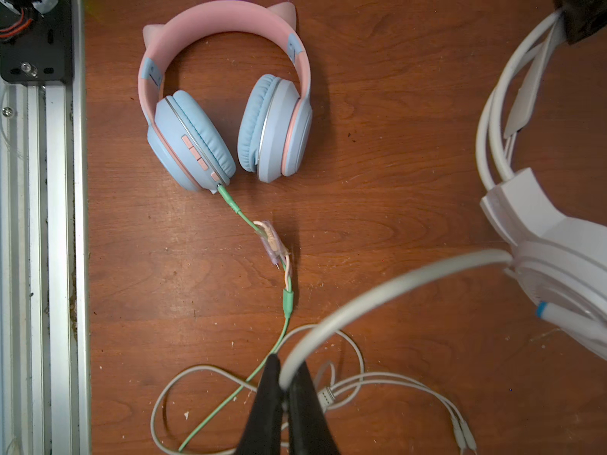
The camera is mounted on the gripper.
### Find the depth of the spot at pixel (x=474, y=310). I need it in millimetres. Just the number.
309

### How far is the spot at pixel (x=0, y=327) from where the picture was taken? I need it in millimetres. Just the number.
256

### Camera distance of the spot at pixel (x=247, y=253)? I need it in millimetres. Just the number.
284

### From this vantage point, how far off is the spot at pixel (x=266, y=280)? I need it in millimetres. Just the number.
286

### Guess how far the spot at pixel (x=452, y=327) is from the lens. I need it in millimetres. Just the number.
307

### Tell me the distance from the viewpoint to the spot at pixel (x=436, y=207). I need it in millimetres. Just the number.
305

